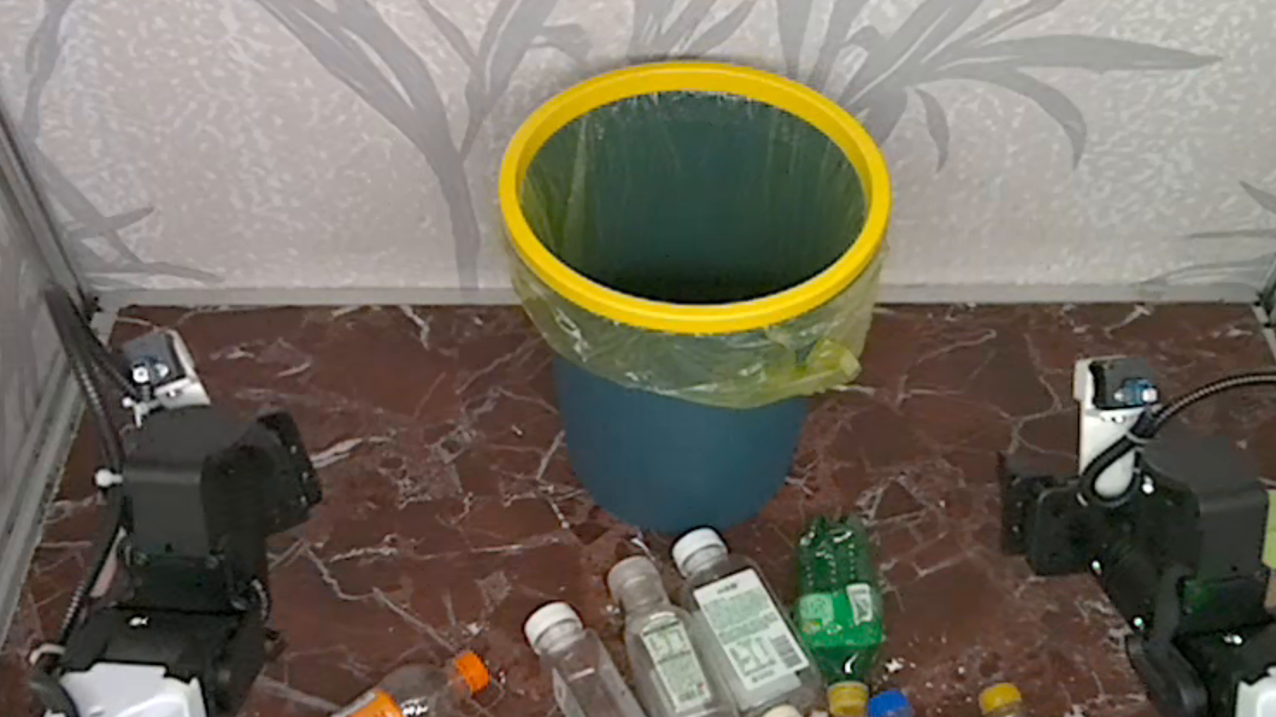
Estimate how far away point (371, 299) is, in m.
1.265
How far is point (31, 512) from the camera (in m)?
1.112
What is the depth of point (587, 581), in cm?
103.8
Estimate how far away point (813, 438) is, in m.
1.133
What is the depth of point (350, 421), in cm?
114.9
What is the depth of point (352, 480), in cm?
110.5
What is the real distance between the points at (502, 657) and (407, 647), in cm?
7.6
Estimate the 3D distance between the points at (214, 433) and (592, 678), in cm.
41.5
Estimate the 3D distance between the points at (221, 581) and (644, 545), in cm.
46.5
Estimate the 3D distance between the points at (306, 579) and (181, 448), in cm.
42.5
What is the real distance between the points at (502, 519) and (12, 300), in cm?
52.2
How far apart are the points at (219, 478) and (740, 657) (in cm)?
44.3
